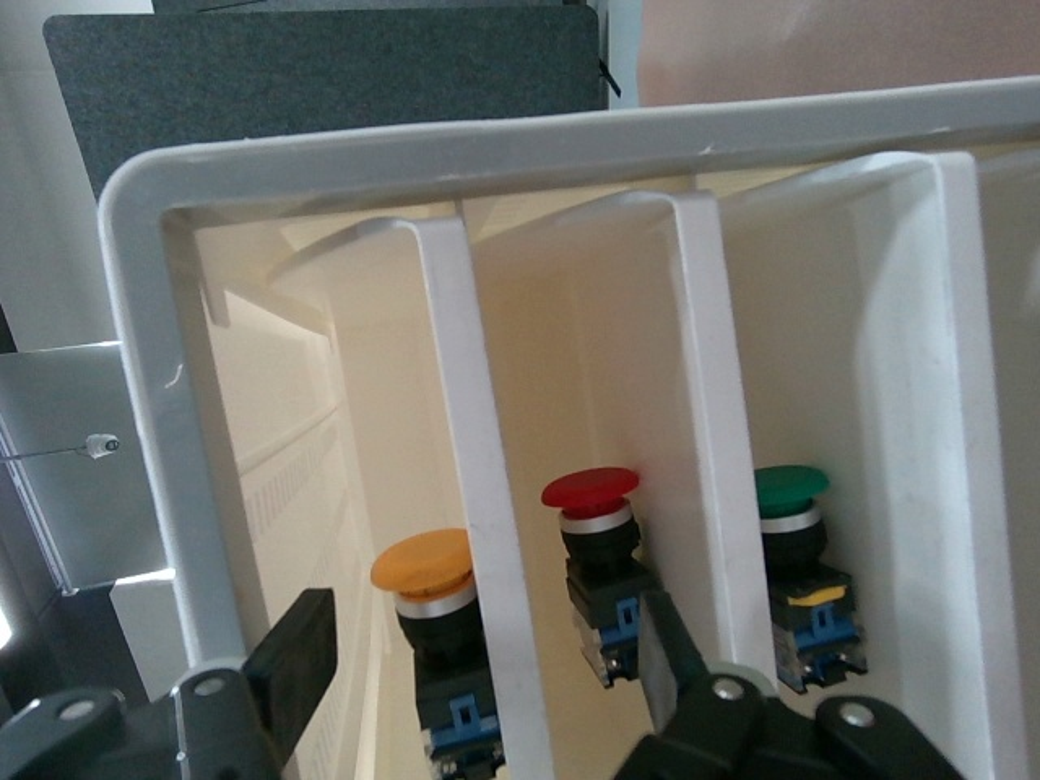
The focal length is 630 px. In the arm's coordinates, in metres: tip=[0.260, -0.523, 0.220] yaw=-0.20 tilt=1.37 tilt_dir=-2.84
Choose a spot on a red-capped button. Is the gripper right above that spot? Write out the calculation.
Red-capped button: at (592, 496)
Going straight down, the gripper lands at: (718, 583)
Offset right in the picture ≈ -0.065 m
Offset up in the picture ≈ -0.021 m (measured in the arm's xy plane; from this camera angle, the point appears above the landing spot)
Picture right, in the arm's axes = (cos(yaw), sin(yaw)) = (cos(-0.20), sin(-0.20)) = (0.980, -0.199)
Picture up, in the arm's axes = (-sin(yaw), cos(yaw)) = (0.199, 0.980)
Move = offset right × picture right + offset up × picture up = -0.065 × (0.980, -0.199) + (-0.021) × (0.199, 0.980) = (-0.068, -0.008) m
New position = tip + move = (0.260, -0.523) + (-0.068, -0.008) = (0.192, -0.531) m
Length of the move = √((-0.068)² + (-0.008)²) = 0.068 m
Lined up (within 0.02 m)? 0.068 ≥ 0.02, so no
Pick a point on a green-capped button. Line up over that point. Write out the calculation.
Green-capped button: at (792, 488)
Going straight down, the gripper lands at: (718, 583)
Offset right in the picture ≈ -0.046 m (measured in the arm's xy plane; from this camera angle, the point appears right of the landing spot)
Offset up in the picture ≈ -0.018 m (measured in the arm's xy plane; from this camera angle, the point appears above the landing spot)
Picture right, in the arm's axes = (cos(yaw), sin(yaw)) = (cos(-0.20), sin(-0.20)) = (0.980, -0.199)
Picture up, in the arm's axes = (-sin(yaw), cos(yaw)) = (0.199, 0.980)
Move = offset right × picture right + offset up × picture up = -0.046 × (0.980, -0.199) + (-0.018) × (0.199, 0.980) = (-0.049, -0.008) m
New position = tip + move = (0.260, -0.523) + (-0.049, -0.008) = (0.211, -0.531) m
Length of the move = √((-0.049)² + (-0.008)²) = 0.050 m
Lined up before the move (within 0.02 m)? 0.050 ≥ 0.02, so no
